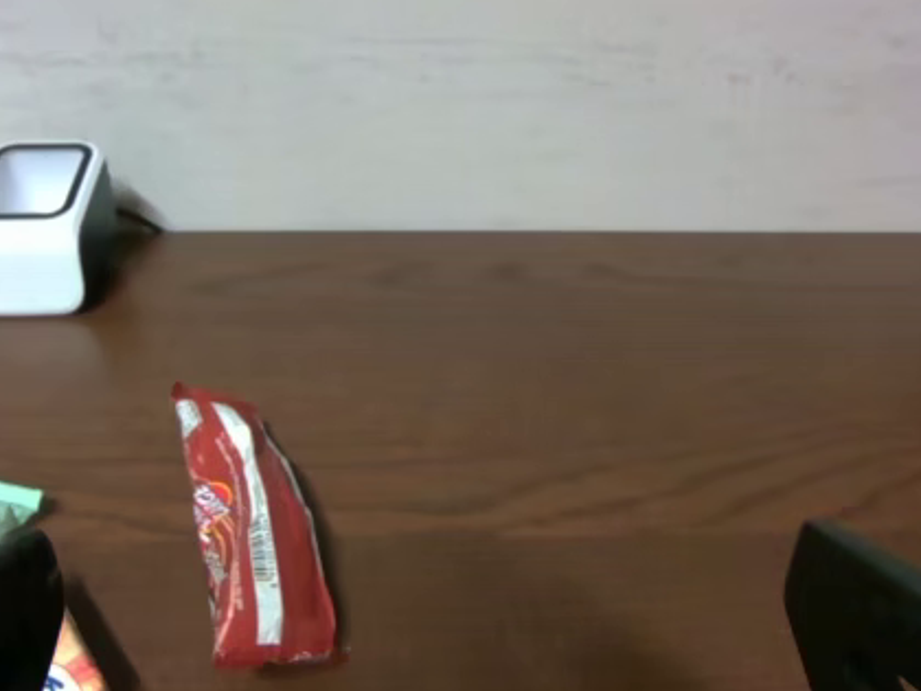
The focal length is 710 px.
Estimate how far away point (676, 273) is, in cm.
53.1
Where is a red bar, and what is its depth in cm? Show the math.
Location: (253, 527)
Opposite edges: (197, 531), (312, 513)
Apparent size = √((312 - 197)² + (531 - 513)²) = 116 px
True size ≈ 4.7 cm
Depth = focal length · true size / apparent size = 710 · 4.7 / 116 = 28.8 cm
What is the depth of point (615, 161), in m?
0.57
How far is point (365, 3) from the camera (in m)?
0.51
